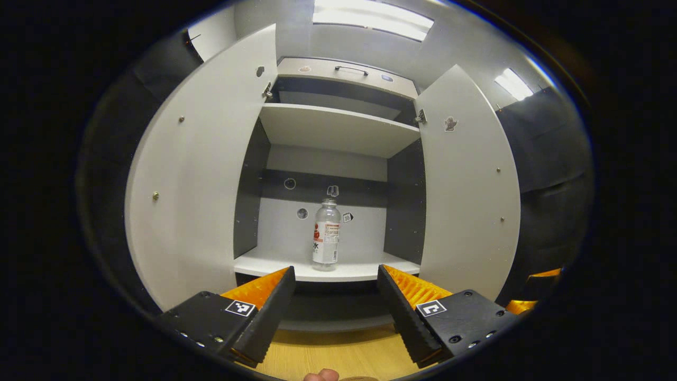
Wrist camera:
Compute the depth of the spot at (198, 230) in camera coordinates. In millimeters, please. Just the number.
162

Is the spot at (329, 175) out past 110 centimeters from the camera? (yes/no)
No

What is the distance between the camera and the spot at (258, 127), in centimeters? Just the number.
39.2

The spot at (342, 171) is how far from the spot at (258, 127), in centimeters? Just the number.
33.9

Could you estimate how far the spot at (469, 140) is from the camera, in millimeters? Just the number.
248

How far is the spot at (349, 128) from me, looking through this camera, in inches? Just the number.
17.5

